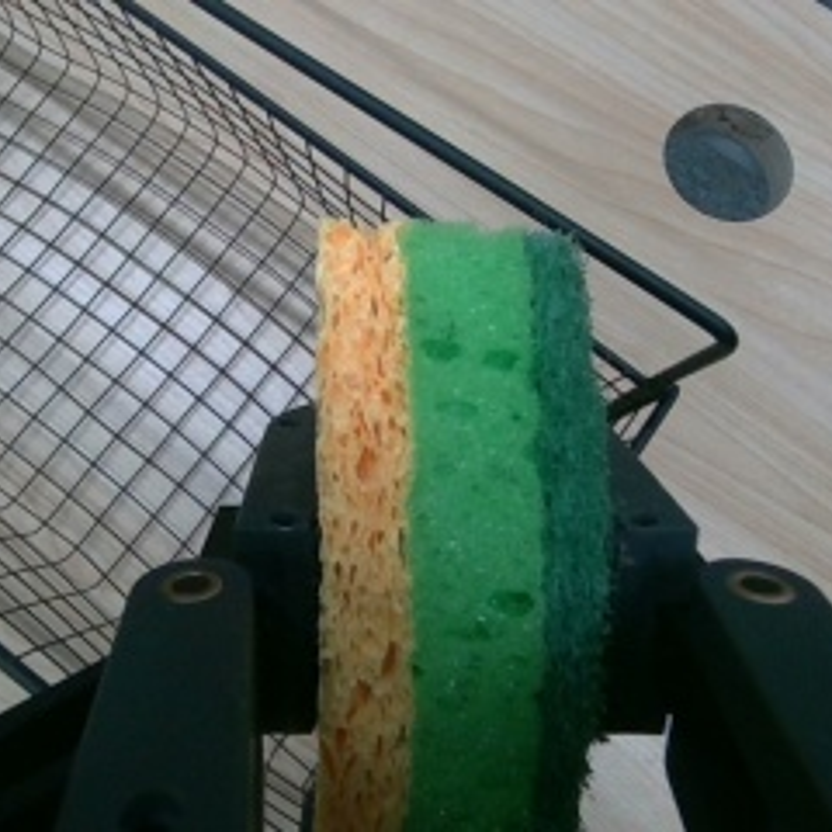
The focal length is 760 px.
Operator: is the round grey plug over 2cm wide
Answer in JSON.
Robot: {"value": true}
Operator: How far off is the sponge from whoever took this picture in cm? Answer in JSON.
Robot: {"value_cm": 7.3}
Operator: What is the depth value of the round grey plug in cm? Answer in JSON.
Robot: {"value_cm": 29.9}
